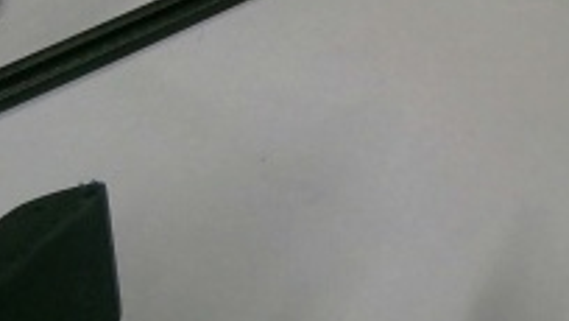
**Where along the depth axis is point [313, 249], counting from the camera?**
roughly 0.149 meters

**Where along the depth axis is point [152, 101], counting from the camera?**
roughly 0.176 meters

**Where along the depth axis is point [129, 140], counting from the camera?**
roughly 0.167 meters

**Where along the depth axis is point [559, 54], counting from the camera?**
roughly 0.201 meters

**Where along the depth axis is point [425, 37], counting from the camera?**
roughly 0.201 meters

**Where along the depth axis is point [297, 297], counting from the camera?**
roughly 0.141 meters

